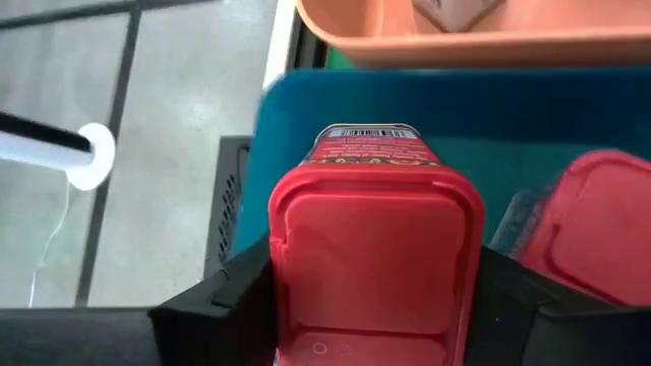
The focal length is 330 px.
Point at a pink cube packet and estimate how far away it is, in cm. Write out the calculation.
Pixel: (375, 253)
Edges: (270, 245), (480, 245)
Apparent span = 480 - 270 = 210 px
Actual span: about 4.8 cm
Distance from the camera = focal length * actual span / apparent span = 330 * 4.8 / 210 = 7.5 cm
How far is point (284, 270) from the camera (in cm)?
7.8
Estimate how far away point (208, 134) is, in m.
1.297
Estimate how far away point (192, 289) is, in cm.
6.4
